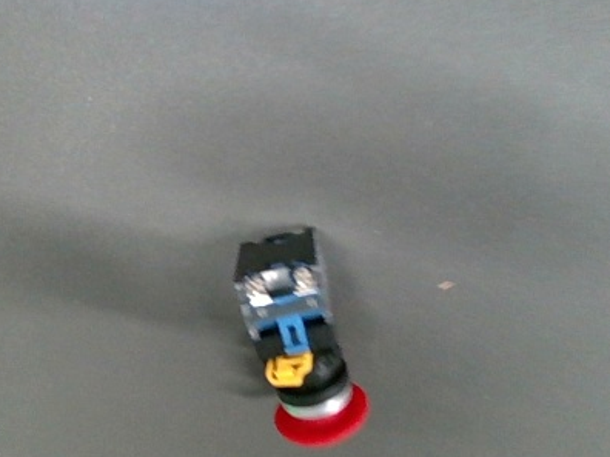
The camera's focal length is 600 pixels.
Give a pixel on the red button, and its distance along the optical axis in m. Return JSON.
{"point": [294, 346], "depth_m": 0.200}
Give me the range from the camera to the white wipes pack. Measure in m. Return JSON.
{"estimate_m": null}
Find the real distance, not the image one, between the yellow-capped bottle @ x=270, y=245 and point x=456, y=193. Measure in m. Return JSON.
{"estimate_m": null}
